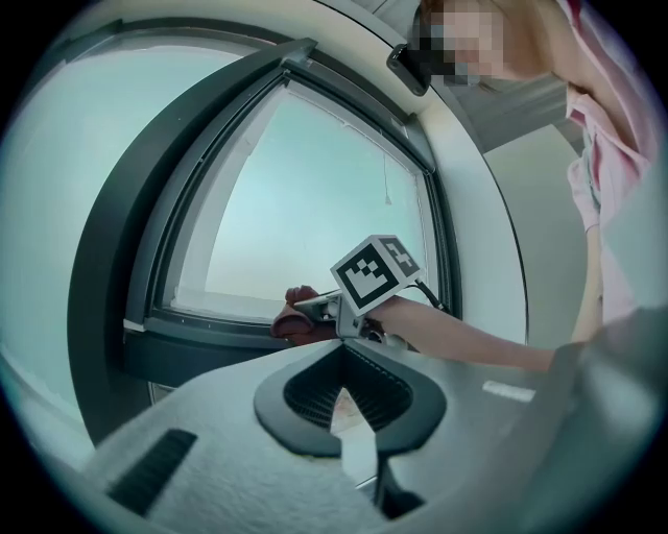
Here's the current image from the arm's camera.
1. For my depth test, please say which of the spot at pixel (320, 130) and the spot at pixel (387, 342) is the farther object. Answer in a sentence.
The spot at pixel (320, 130) sits farther back.
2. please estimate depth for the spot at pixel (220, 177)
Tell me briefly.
Approximately 258 millimeters.
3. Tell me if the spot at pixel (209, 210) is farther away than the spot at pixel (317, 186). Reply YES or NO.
NO
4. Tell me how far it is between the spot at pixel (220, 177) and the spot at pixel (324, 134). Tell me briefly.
About 373 millimeters.
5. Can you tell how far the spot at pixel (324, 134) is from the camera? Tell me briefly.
Around 440 millimeters.
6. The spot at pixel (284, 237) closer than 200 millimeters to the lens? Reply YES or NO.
NO
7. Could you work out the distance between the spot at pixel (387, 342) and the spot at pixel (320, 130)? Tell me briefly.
Roughly 617 millimeters in a straight line.
